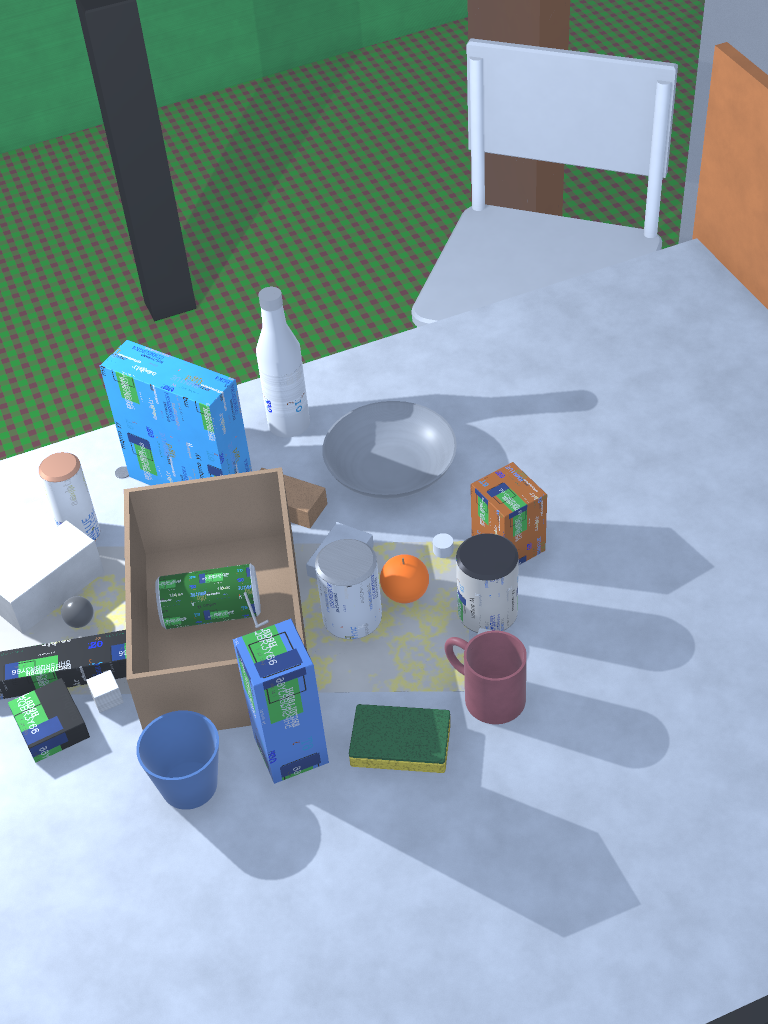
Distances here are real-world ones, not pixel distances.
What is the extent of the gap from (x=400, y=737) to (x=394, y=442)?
1.659 ft

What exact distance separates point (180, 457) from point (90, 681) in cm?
33.5

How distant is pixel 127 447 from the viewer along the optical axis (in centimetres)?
193.7

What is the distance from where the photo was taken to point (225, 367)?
353.4 cm

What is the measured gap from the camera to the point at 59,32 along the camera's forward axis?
4.096 m

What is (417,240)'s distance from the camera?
384.4 centimetres

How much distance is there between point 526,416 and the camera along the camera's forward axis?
202.3 centimetres

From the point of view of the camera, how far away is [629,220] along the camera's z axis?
3849mm

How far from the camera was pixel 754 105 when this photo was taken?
6.588ft

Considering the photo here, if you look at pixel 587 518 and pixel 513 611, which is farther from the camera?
pixel 587 518

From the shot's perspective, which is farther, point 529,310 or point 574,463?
point 529,310

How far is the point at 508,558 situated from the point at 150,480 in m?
0.546

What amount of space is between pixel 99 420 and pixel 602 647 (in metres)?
1.974

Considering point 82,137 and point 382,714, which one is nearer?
point 382,714

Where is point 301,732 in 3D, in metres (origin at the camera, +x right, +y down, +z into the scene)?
(-0.091, 0.243, 1.585)

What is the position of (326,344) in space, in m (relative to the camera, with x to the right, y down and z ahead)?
(-0.143, -0.416, 3.571)

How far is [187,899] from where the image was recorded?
1539mm

